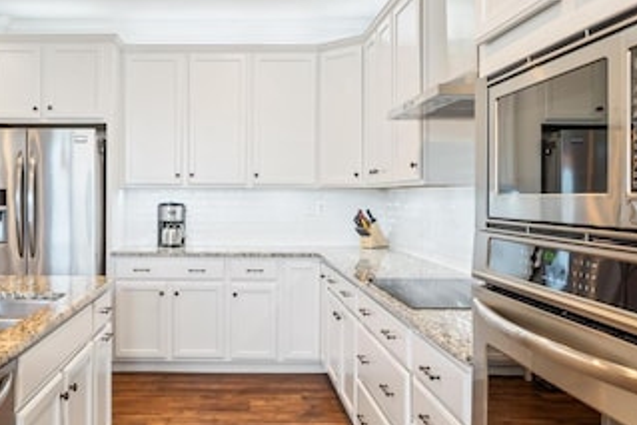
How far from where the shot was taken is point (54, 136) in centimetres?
388

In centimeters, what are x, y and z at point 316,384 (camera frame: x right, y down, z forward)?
(-4, 116, 421)

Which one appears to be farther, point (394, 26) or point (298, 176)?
point (298, 176)

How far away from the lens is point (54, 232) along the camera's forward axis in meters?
3.88

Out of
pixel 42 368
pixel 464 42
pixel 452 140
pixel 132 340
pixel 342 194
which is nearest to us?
pixel 42 368

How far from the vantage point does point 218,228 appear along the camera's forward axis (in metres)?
4.84

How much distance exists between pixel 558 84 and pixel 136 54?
3.81m

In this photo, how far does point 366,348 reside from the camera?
9.55 feet

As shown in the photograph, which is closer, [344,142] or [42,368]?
[42,368]

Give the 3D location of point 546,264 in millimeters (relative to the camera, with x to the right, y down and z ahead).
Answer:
(409, 92, 1195)

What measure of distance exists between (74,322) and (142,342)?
2074mm

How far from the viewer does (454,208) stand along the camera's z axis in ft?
11.7

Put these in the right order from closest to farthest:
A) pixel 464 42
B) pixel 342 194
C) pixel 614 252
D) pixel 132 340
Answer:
pixel 614 252 → pixel 464 42 → pixel 132 340 → pixel 342 194

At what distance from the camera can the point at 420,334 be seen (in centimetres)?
198

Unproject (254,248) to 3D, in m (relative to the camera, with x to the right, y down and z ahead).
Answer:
(-0.52, 0.27, 4.70)

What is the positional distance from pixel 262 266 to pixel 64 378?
90.7 inches

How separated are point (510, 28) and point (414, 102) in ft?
4.14

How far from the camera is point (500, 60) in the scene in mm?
1458

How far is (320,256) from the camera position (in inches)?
166

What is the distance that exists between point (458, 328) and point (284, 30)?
350 cm

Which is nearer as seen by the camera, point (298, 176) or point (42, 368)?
point (42, 368)

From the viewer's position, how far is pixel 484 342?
4.78 ft

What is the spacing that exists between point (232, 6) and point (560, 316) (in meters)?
3.80
